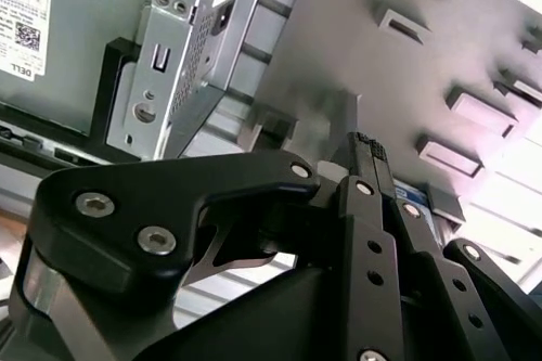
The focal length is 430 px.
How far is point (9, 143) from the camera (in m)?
0.20
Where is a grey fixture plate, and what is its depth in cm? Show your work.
Pixel: (390, 47)
Edges: (287, 23), (525, 130)
Apparent size = √((525 - 287)² + (130 - 23)²) = 261 px
True size ≈ 21.2 cm
Depth = focal length × true size / apparent size = 430 × 21.2 / 261 = 34.9 cm
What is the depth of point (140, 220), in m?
0.08
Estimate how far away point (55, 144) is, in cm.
20.0
